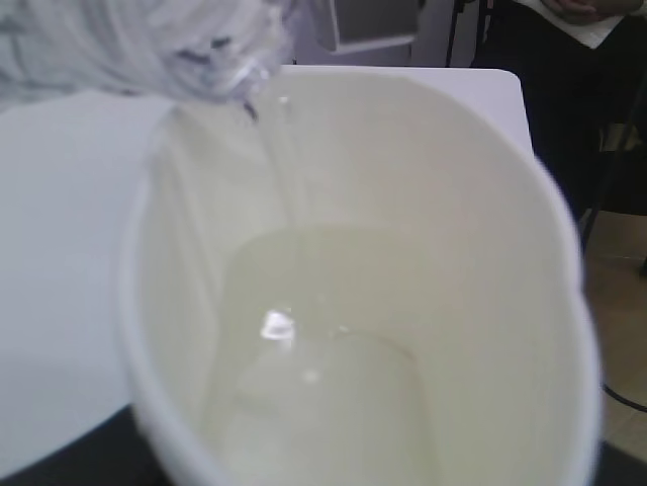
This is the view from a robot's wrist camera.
Find the depth of point (561,42). Tell me briefly.
Close to 107.9 centimeters.
Please tell me whether point (25,356) or point (127,431) is farther from the camera. Answer in a sentence.
Point (25,356), it's more distant.
Point (533,64) or point (10,424): which one is farther away from the camera? Answer in a sentence.
Point (533,64) is farther.
Now find how far point (127,431) is from point (26,129). Tell me briefly.
Close to 59.7 centimeters.
From where the camera is, is point (26,129) the more distant one compared to point (430,42)?
No
Estimate how far point (430,42) lies from point (561,42) in the physical scene. Answer in a sentence.
It's about 58.5 centimeters.
How far is point (533,64) to point (10,424)? Tell me briefly.
About 120.1 centimeters.
